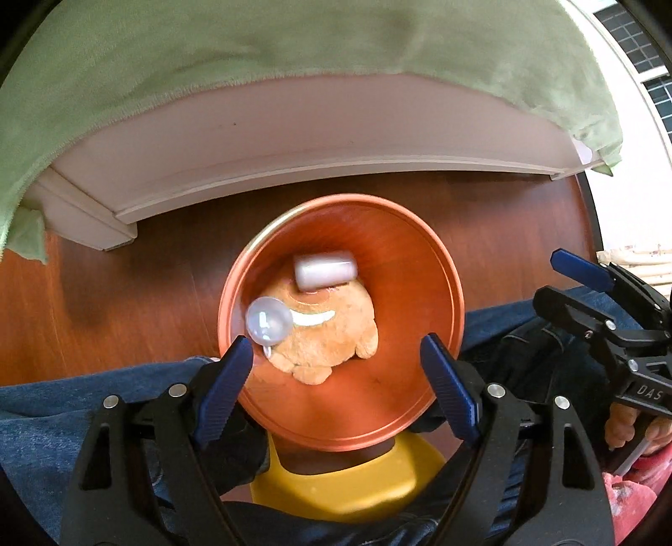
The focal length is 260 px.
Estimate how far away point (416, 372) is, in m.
0.28
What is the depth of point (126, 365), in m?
0.35
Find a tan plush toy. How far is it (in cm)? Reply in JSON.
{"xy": [331, 345], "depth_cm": 35.4}
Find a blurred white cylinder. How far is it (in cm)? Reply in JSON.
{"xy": [324, 270], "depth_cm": 34.4}
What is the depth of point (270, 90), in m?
0.17
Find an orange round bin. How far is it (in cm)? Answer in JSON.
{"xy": [444, 269], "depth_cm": 25.9}
